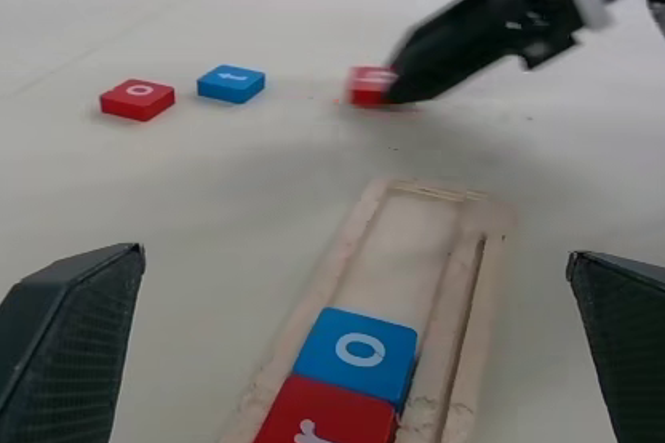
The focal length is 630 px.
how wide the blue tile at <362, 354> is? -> 32 mm
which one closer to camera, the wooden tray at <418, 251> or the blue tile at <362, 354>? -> The blue tile
